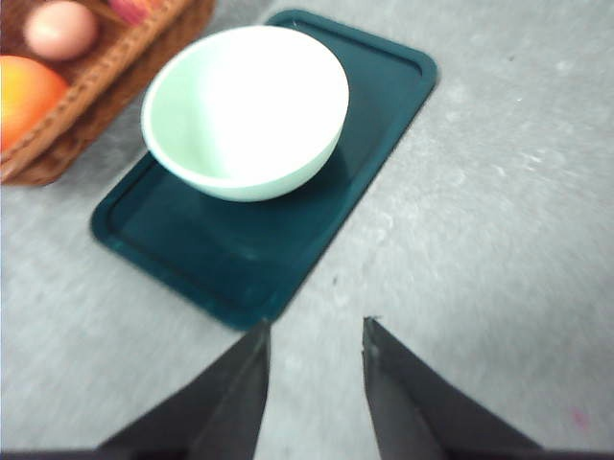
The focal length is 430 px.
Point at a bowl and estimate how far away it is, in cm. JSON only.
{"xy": [244, 112], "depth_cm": 33.3}
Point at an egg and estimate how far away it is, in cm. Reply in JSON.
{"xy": [60, 31], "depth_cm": 37.5}
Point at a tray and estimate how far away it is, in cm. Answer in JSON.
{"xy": [237, 258], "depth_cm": 29.9}
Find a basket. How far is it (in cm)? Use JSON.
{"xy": [111, 74], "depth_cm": 31.3}
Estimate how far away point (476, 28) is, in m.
0.38
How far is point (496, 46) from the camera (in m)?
0.37
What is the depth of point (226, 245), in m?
0.30
